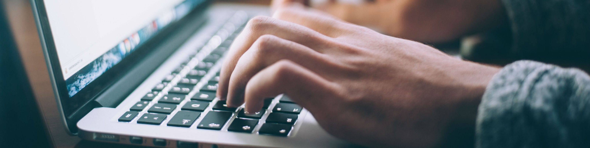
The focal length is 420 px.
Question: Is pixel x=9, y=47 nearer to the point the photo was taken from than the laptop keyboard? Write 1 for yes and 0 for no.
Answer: 1

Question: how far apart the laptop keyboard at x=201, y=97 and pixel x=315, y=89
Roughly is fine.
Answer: 3 inches.

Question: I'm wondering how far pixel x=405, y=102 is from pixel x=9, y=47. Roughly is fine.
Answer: 8 inches.

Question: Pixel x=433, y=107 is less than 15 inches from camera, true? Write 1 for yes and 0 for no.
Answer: 1

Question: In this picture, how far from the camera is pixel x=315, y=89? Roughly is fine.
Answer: 8 inches.

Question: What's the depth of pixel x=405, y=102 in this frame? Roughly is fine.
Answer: 8 inches.

